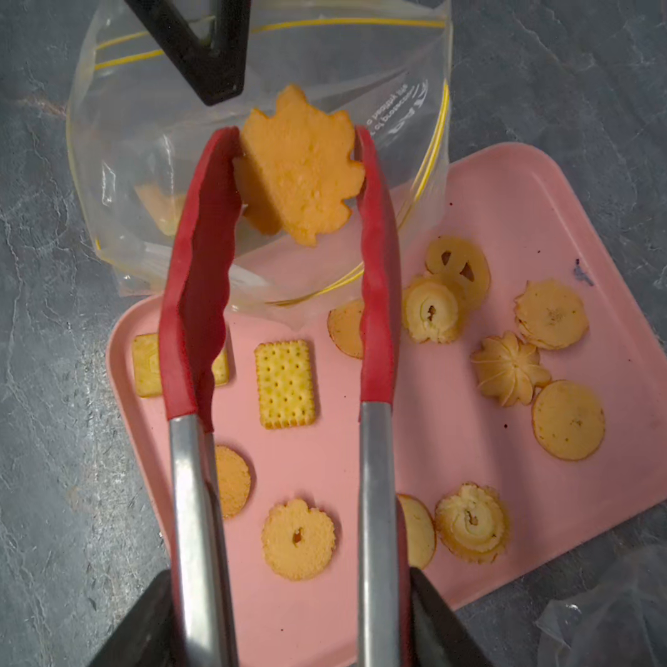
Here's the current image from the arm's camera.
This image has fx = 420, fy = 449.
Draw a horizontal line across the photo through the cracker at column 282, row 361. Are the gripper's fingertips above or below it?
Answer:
The gripper's fingertips appear below the cracker at column 282, row 361 in the photo.
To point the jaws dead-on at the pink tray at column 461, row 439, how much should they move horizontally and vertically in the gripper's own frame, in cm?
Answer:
You'd move 10.0cm right and 6.2cm down.
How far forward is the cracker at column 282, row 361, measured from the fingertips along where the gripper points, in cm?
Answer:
The cracker at column 282, row 361 is 16.2cm ahead.
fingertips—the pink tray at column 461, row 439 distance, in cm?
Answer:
Around 18.6cm, I'd say.
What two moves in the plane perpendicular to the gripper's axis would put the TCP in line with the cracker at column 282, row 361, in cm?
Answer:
Move the gripper 0.7cm left and 2.2cm down.
